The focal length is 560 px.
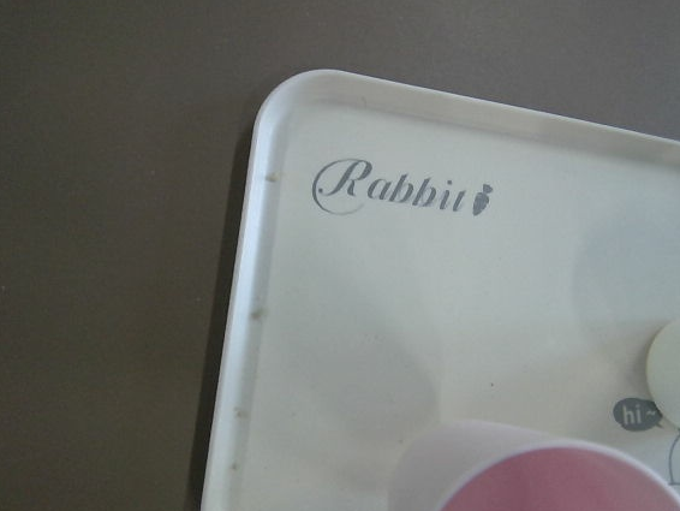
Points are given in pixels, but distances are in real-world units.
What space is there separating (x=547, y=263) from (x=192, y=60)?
0.19 m

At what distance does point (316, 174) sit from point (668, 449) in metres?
0.22

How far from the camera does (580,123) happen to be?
277 millimetres

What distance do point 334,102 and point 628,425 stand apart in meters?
0.21

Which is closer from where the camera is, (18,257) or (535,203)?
(18,257)

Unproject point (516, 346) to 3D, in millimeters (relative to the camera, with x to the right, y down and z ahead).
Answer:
(84, 44, 265)

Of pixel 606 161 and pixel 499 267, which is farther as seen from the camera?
pixel 606 161

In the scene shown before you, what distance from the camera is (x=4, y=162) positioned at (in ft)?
0.75

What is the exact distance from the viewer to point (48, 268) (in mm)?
227

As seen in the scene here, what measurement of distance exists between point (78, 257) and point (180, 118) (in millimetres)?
73

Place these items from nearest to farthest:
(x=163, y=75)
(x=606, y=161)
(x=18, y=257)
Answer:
1. (x=18, y=257)
2. (x=163, y=75)
3. (x=606, y=161)

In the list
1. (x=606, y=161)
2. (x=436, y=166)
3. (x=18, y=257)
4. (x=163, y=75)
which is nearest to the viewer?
(x=18, y=257)

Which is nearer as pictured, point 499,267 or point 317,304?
point 317,304

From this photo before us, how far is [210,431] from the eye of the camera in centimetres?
23.2

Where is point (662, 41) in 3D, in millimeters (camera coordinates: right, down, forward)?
(182, -121, 310)

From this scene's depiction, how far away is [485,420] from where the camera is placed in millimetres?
256

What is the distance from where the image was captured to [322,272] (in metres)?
0.25

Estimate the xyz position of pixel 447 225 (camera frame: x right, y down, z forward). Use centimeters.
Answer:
(5.1, -1.4, 26.5)

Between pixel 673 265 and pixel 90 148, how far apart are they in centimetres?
29.0

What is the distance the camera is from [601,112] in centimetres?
29.4

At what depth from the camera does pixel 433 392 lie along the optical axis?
25.3 cm

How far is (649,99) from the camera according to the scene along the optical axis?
30.2 cm

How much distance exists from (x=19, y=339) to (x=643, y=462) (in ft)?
0.95
